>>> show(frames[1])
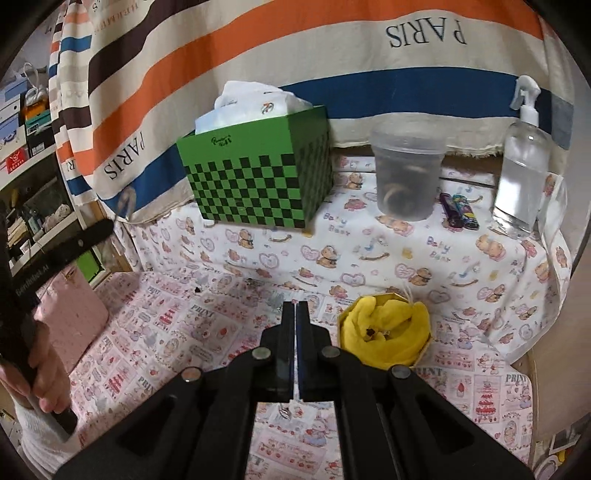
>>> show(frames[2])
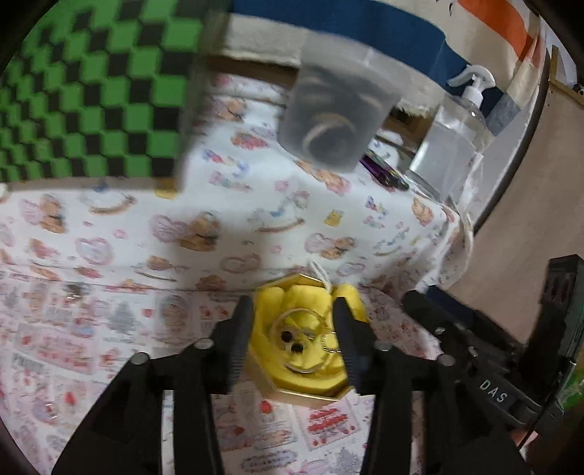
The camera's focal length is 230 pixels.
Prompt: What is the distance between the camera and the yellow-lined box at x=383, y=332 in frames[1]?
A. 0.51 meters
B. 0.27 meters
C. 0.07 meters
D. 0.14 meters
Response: B. 0.27 meters

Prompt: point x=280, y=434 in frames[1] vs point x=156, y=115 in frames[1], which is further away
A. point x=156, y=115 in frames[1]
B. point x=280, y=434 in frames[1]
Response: A. point x=156, y=115 in frames[1]

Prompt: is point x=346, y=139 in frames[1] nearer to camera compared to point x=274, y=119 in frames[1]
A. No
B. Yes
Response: A. No

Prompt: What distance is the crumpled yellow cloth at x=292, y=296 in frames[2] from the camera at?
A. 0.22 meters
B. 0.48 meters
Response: A. 0.22 meters

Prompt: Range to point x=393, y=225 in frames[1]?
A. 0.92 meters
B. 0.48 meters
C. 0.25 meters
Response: C. 0.25 meters

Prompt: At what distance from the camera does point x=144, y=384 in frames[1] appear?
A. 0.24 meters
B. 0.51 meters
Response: A. 0.24 meters

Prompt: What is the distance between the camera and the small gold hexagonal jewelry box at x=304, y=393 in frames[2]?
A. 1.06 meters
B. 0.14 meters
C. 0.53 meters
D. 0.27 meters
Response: B. 0.14 meters

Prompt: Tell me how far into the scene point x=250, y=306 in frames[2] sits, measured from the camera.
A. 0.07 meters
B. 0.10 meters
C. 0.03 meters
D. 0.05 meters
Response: B. 0.10 meters

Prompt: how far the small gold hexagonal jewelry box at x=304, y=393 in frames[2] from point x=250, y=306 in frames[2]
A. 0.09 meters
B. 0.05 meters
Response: A. 0.09 meters

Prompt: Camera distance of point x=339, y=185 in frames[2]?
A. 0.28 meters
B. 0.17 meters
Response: B. 0.17 meters

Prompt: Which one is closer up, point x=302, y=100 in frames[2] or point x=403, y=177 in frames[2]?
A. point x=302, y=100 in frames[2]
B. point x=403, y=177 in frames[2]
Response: A. point x=302, y=100 in frames[2]

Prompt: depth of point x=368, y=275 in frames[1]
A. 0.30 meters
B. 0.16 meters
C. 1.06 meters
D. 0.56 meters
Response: A. 0.30 meters

